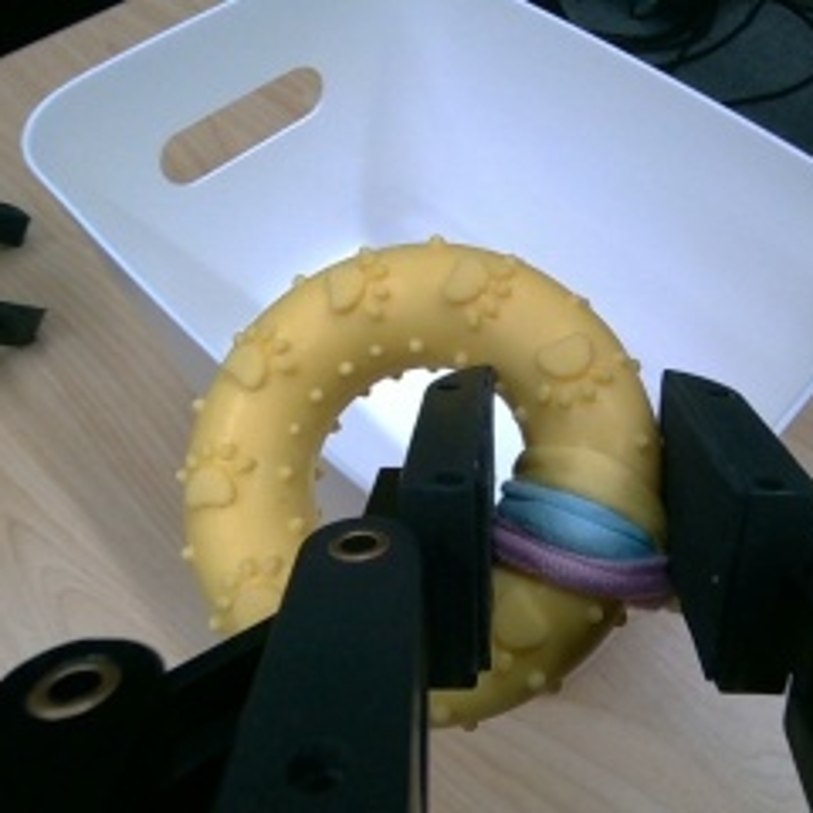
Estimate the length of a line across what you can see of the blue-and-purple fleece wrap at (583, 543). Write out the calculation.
True size ≈ 1.1 cm
Opposite edges: (566, 588), (599, 507)
Size in pixels = √((599 - 566)² + (588 - 507)²) = 87 px
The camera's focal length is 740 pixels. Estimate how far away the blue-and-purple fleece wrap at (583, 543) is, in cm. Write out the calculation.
Distance = focal length × true size / size in pixels = 740 × 1.1 / 87 = 9.4 cm
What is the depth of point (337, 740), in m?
0.050
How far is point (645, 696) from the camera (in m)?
0.295
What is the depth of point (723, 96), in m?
1.535
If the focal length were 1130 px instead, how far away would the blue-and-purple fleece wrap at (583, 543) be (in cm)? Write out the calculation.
Distance = focal length × true size / size in pixels = 1130 × 1.1 / 87 = 14.3 cm
